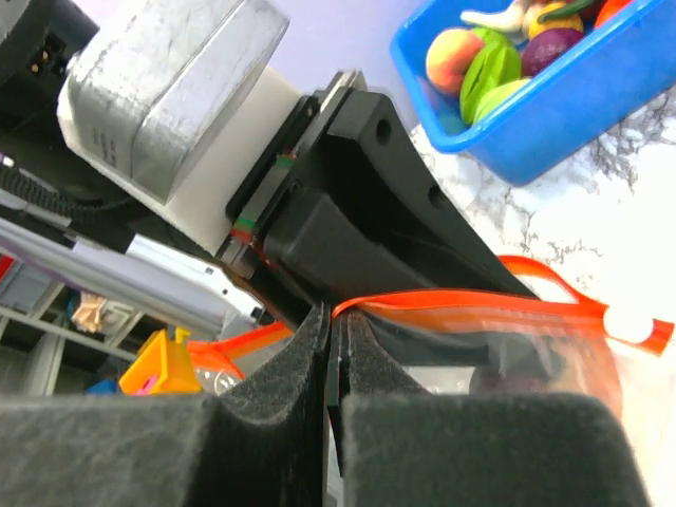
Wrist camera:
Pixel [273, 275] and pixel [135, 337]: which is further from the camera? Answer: Pixel [135, 337], I'd say.
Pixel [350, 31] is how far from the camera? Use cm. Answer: Roughly 65.4 cm from the viewpoint.
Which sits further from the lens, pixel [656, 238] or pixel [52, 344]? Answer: Pixel [52, 344] is further away.
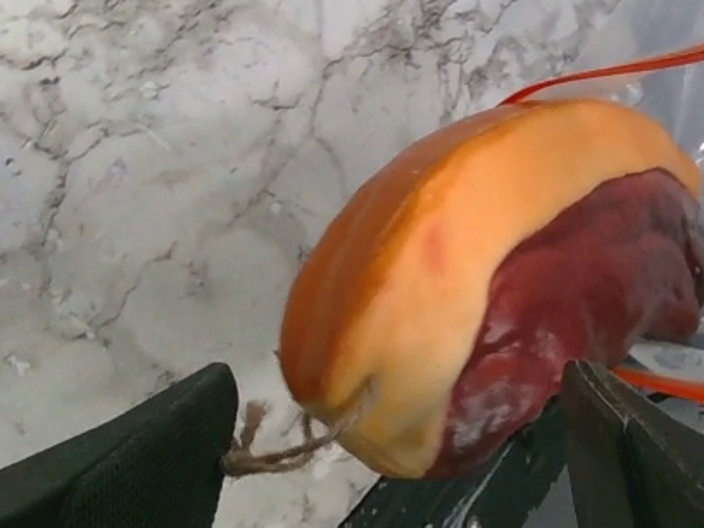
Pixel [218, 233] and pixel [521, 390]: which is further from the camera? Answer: Pixel [218, 233], I'd say.
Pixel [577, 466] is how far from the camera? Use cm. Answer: Roughly 12.8 cm from the viewpoint.
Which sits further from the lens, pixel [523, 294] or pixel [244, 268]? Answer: Pixel [244, 268] is further away.
